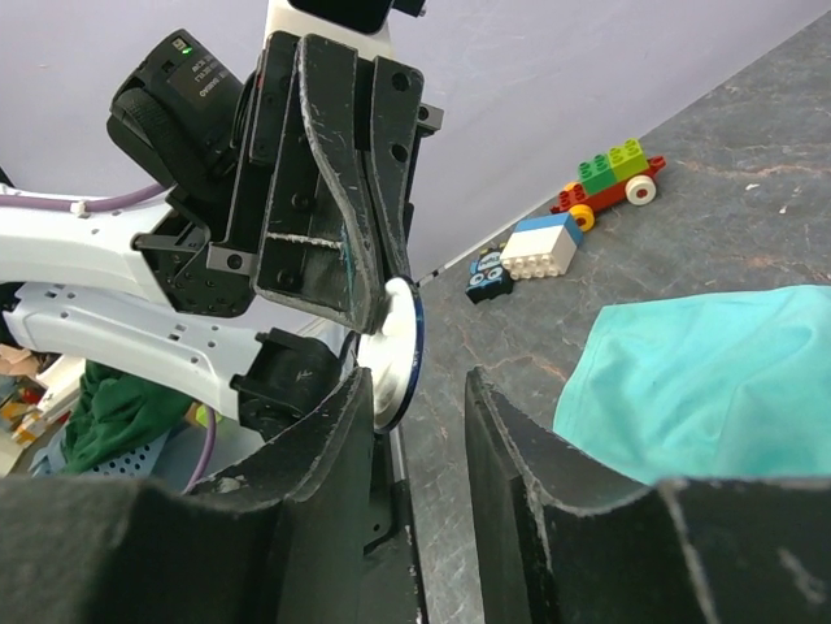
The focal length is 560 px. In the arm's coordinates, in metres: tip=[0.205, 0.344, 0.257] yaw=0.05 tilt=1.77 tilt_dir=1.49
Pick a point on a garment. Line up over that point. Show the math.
Garment: pixel (804, 380)
Where the gripper would land: (418, 377)
Gap right in the image ~ 0.118 m
Gap up in the image ~ 0.120 m
Image right, in the arm's axes = (cos(yaw), sin(yaw)) = (cos(0.05), sin(0.05)) = (0.999, 0.050)
Image up, in the arm's axes = (-sin(yaw), cos(yaw)) = (-0.050, 0.999)
Move = gap right * image right + gap up * image up = 0.118 * (0.999, 0.050) + 0.120 * (-0.050, 0.999) = (0.112, 0.126) m
Goal = tip + move = (0.205, 0.344) + (0.112, 0.126) = (0.317, 0.470) m
Length of the move = sqrt(0.112**2 + 0.126**2) = 0.169 m
Lined up before the move (within 0.02 m)? 0.169 >= 0.02, so no
